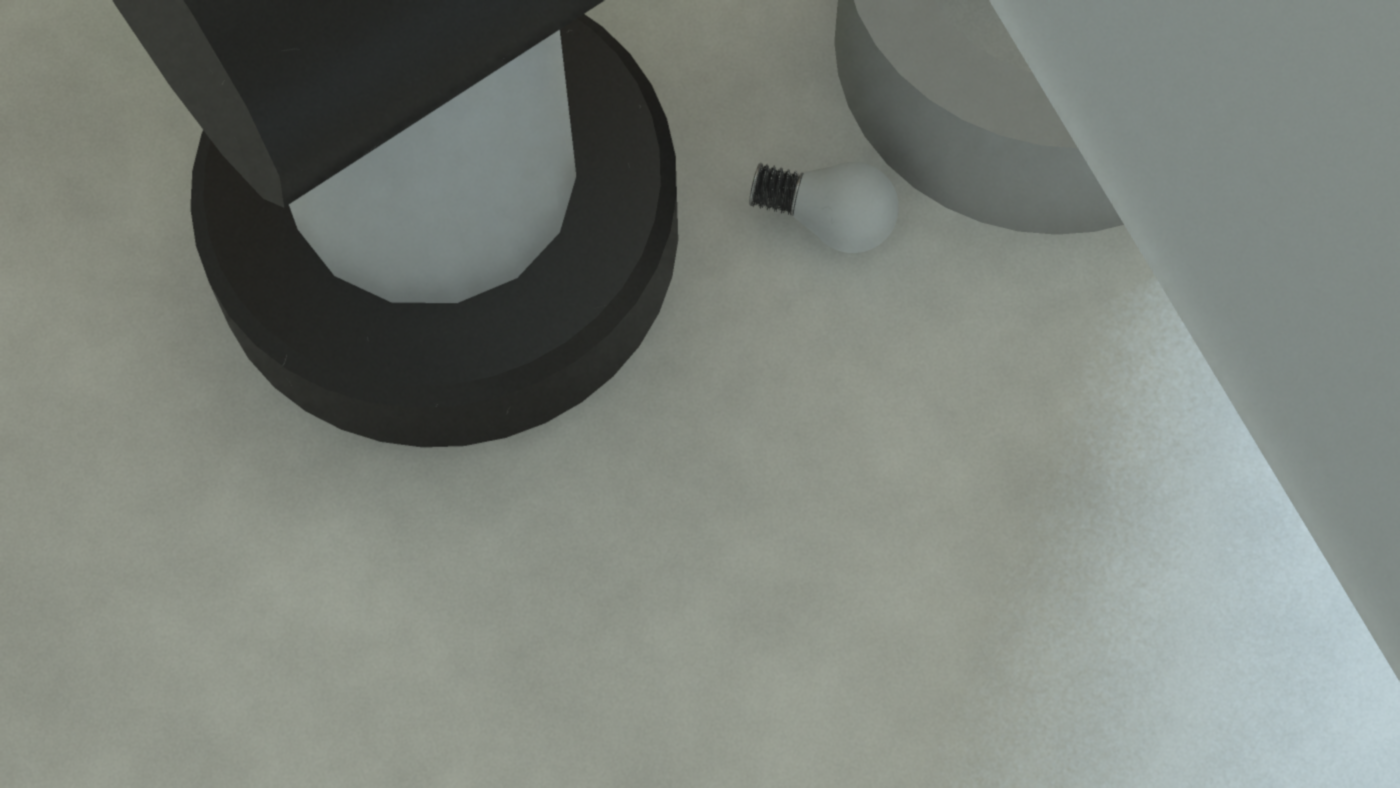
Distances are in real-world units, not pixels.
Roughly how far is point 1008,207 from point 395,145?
0.594ft

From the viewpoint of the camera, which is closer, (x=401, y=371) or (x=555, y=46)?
(x=555, y=46)

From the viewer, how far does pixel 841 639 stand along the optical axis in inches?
23.57

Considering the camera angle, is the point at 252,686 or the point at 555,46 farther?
the point at 252,686

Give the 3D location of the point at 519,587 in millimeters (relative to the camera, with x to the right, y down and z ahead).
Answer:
(-44, 48, 604)

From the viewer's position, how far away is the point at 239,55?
1.446ft

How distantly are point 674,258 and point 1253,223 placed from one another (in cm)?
49.9

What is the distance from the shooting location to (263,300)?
1.953ft

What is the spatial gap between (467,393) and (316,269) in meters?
0.049

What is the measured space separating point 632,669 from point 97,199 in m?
0.191

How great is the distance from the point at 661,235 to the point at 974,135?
0.081 m

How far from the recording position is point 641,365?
2.054ft

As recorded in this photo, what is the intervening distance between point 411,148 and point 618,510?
0.422ft

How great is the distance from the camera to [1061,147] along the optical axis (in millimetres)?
595

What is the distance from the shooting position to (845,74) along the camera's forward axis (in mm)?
646

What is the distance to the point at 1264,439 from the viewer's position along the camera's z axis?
0.150m

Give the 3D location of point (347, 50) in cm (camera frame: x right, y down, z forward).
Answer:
(-6.5, -6.3, 45.1)

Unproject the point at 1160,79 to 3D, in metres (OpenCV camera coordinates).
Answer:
(0.025, -0.017, 0.133)

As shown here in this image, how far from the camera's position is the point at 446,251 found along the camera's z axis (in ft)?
1.863

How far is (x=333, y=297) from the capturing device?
59.5cm

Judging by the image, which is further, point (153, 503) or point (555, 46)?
point (153, 503)
